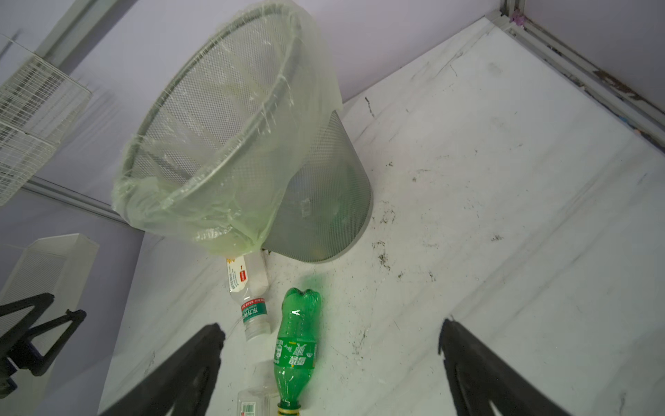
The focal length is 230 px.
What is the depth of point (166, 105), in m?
0.334
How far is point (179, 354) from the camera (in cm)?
7.6
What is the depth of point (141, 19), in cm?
41.1
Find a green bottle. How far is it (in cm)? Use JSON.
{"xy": [301, 305], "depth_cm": 35.5}
